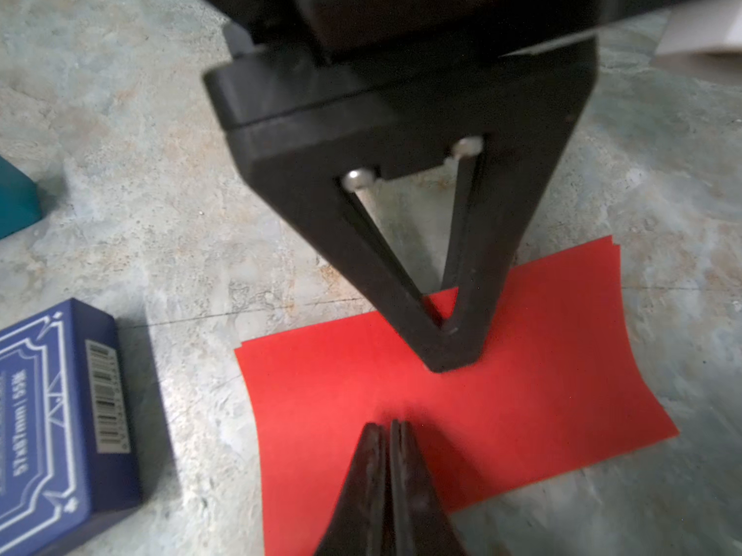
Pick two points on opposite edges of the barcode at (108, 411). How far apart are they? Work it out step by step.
Actual size ≈ 3.2 cm
Edge pixels: (100, 343), (114, 452)
Size in the image = √((114 - 100)² + (452 - 343)²) = 110 px
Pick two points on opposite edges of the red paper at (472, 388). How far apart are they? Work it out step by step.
Actual size ≈ 12.0 cm
Edge pixels: (259, 453), (628, 341)
Size in the image = √((628 - 259)² + (453 - 341)²) = 386 px
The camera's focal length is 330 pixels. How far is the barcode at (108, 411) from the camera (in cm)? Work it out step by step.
Distance from the camera = focal length × actual size / size in the image = 330 × 3.2 / 110 = 9.6 cm
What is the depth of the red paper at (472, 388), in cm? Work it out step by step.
Distance from the camera = focal length × actual size / size in the image = 330 × 12.0 / 386 = 10.3 cm
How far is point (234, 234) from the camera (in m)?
0.135
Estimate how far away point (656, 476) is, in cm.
9.2
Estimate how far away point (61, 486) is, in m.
0.079
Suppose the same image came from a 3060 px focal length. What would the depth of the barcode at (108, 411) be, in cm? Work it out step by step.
Distance from the camera = focal length × actual size / size in the image = 3060 × 3.2 / 110 = 89.0 cm
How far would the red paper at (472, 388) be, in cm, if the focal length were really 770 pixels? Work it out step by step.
Distance from the camera = focal length × actual size / size in the image = 770 × 12.0 / 386 = 23.9 cm
